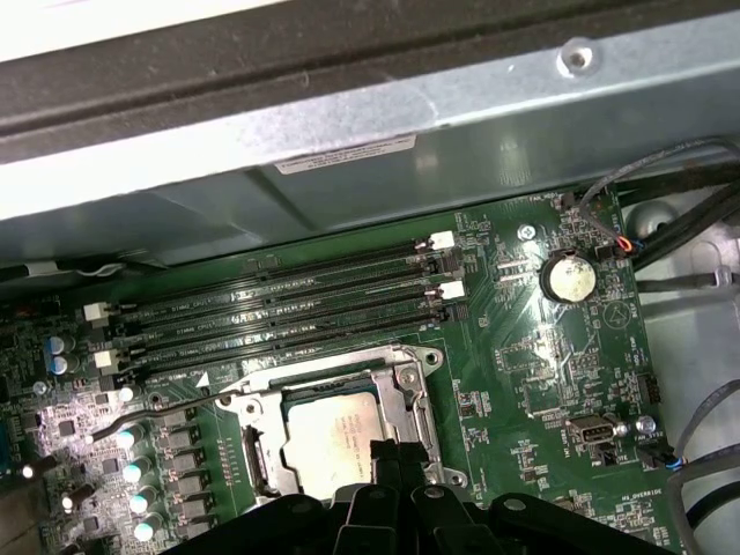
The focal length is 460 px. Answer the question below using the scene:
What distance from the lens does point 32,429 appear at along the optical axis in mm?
206

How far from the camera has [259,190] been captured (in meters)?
0.112

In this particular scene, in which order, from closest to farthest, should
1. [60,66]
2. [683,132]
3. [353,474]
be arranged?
[60,66], [683,132], [353,474]

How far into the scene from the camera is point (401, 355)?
0.202 m

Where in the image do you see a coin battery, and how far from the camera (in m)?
(568,279), 0.197 m

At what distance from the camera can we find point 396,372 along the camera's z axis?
0.652 feet

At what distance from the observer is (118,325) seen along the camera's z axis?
0.645 ft

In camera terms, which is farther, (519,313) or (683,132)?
(519,313)

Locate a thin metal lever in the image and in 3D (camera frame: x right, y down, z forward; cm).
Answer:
(156,409), at (-9.6, 5.7, 20.5)

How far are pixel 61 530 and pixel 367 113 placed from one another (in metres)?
0.244

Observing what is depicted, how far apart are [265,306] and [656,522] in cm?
19.9

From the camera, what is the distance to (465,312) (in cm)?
19.8

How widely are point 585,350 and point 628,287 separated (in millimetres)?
34

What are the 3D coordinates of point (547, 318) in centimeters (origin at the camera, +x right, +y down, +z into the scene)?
(7.9, 1.6, 20.3)

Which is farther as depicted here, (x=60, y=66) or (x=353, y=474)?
(x=353, y=474)

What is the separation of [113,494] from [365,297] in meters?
0.146

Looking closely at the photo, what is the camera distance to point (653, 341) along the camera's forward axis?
0.709 ft

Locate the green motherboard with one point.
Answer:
(519, 380)

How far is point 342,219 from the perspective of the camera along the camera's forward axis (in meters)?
0.179

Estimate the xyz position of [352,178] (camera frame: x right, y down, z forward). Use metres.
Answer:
(-0.005, -0.027, 0.119)
